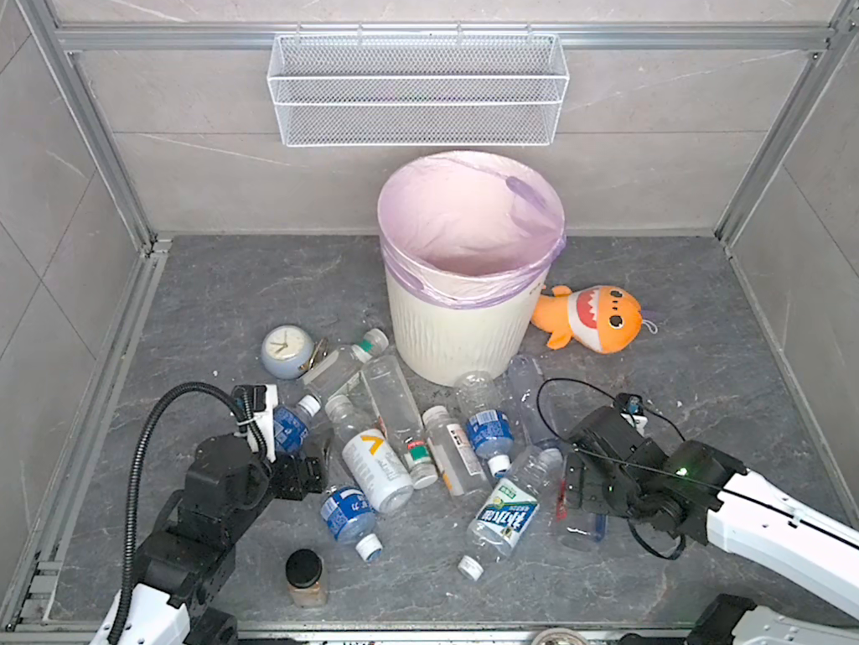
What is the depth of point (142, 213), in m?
1.216
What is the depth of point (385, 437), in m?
0.910
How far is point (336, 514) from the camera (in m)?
0.821
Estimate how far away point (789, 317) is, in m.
1.107
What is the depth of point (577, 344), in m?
1.037
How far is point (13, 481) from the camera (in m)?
0.887
